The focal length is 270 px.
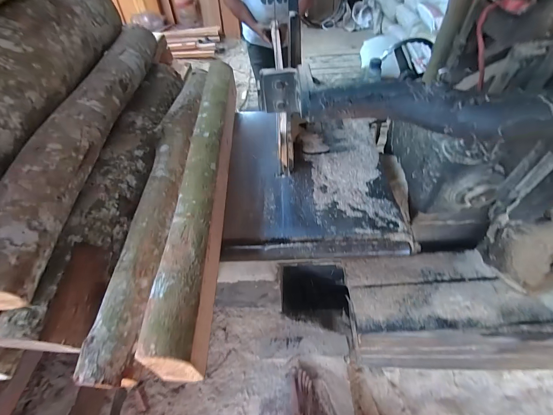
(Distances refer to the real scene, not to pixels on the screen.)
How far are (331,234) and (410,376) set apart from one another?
1.068 metres

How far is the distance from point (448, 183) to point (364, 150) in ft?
0.984

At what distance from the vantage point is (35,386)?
0.936 m

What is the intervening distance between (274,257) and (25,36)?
0.870 meters

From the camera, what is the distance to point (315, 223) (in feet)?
2.675

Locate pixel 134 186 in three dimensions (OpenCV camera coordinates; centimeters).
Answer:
(-44.2, -6.4, 83.6)

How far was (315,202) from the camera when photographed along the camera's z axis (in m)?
0.862

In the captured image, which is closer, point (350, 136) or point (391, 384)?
point (350, 136)

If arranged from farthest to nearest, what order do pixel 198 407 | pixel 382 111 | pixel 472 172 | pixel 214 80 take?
pixel 198 407 > pixel 214 80 > pixel 472 172 > pixel 382 111

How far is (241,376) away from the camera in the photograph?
126.4 centimetres

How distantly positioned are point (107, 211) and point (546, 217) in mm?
1187

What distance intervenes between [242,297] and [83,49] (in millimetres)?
1126

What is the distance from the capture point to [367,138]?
1009mm

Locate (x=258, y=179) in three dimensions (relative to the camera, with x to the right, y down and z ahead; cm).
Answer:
(-6.2, -10.0, 94.5)

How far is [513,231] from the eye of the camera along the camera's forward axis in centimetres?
78.4

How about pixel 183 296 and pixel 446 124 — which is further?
pixel 183 296

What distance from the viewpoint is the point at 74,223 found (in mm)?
687

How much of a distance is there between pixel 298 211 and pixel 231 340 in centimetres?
86.1

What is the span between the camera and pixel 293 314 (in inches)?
57.03

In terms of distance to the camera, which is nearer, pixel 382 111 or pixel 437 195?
pixel 382 111

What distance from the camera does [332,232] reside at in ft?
2.576

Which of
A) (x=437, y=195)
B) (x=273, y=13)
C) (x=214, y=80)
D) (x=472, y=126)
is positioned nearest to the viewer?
(x=472, y=126)

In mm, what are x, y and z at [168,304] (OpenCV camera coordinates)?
(-211, 190, 526)
